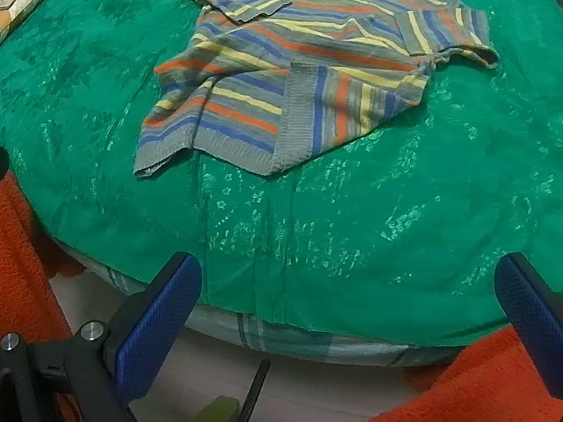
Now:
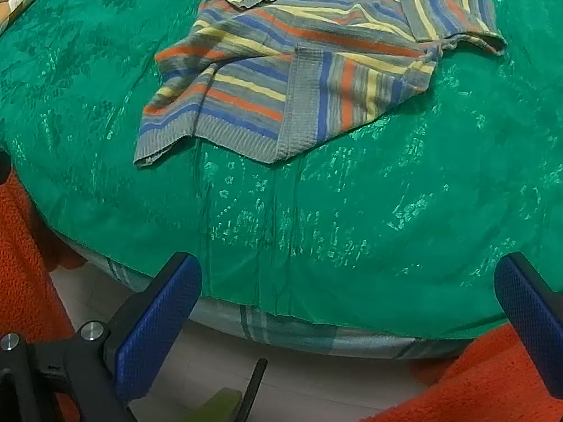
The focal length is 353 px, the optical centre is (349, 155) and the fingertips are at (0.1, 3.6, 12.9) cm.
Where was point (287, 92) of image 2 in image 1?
[283, 105]
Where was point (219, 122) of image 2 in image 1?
[217, 134]
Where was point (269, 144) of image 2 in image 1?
[265, 157]
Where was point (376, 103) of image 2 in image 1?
[370, 116]
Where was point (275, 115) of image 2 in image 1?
[270, 128]
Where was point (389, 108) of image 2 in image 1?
[383, 121]
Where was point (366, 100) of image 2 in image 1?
[360, 113]
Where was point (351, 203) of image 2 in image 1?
[345, 214]
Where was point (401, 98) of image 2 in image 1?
[394, 111]
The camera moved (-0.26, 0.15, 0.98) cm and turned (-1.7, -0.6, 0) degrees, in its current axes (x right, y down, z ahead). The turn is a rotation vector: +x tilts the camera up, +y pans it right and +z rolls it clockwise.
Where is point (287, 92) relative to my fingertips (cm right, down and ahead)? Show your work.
In image 1: (283, 105)
Lens distortion: small
Without the rotation = (283, 105) rotated by (1.7, 0.6, 0) degrees = (287, 94)
Parallax in y = 94 - 92 = 2 px, too small to triangulate
Estimated depth: about 36.4 cm
Right of the camera = (x - centre x) * depth / focal length = (287 - 349) * 36.4 / 353 = -6.4 cm
Down from the camera = (y - centre y) * depth / focal length = (92 - 155) * 36.4 / 353 = -6.5 cm
From the fingertips = (right, down, depth) - fingertips = (-6.4, -6.5, 36.4) - (0.1, 3.6, 12.9) = (-6.5, -10.1, 23.5) cm
If I closed now, would that point be between the fingertips? no
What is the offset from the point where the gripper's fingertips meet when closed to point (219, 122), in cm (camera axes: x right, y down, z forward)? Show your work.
In image 1: (217, 134)
Lens distortion: small
Without the rotation = (217, 134) rotated by (1.7, 0.6, 0) degrees = (221, 124)
Parallax in x = 221 - 219 = 2 px, too small to triangulate
Estimated depth: about 34.2 cm
Right of the camera: about -13.3 cm
Down from the camera: about -3.4 cm
From the fingertips = (right, down, depth) - fingertips = (-13.3, -3.4, 34.2) - (0.1, 3.6, 12.9) = (-13.4, -7.0, 21.3) cm
If I closed now, would that point be between the fingertips? no
